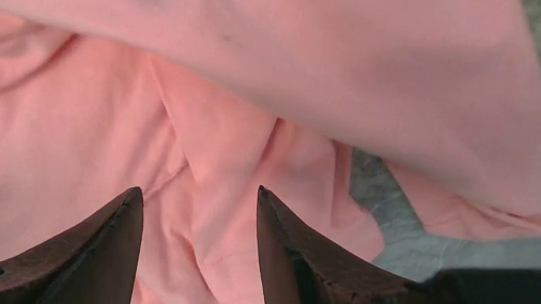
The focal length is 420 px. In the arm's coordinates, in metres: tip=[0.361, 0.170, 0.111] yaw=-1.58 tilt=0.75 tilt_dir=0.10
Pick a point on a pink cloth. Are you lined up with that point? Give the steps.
Pink cloth: at (196, 48)
Spot straight below the gripper: (219, 162)
Gap right in the image ≈ -0.006 m
Gap up in the image ≈ 0.056 m
Image right, in the arm's axes = (cos(yaw), sin(yaw)) = (cos(-1.58), sin(-1.58)) = (-0.009, -1.000)
Image up, in the arm's axes = (-sin(yaw), cos(yaw)) = (1.000, -0.009)
Move = gap right · image right + gap up · image up = -0.006 · (-0.009, -1.000) + 0.056 · (1.000, -0.009) = (0.056, 0.005) m
New position = tip + move = (0.361, 0.170) + (0.056, 0.005) = (0.417, 0.175) m
Distance to move = √(0.056² + 0.005²) = 0.056 m
Lined up (within 0.02 m)? 0.056 ≥ 0.02, so no
